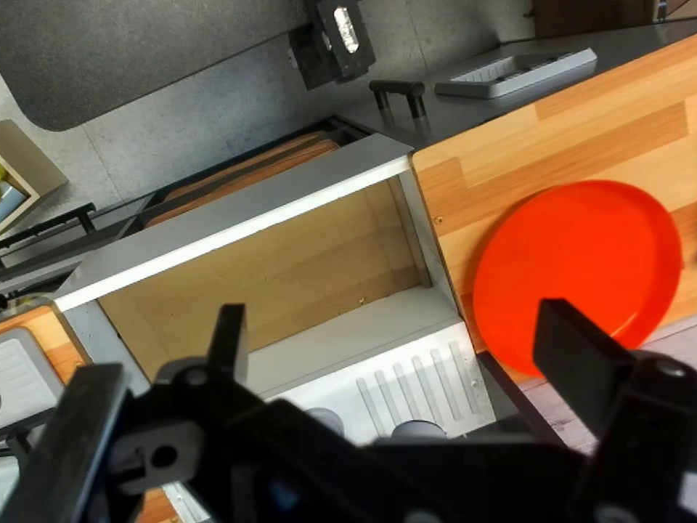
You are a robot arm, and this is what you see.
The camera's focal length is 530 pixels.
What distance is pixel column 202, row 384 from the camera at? 10.9 cm
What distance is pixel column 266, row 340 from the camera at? 58.2 cm
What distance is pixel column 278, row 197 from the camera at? 48.5 cm
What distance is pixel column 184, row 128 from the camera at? 94.6 cm
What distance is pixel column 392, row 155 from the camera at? 47.3 cm
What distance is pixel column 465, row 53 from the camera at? 97.0 cm
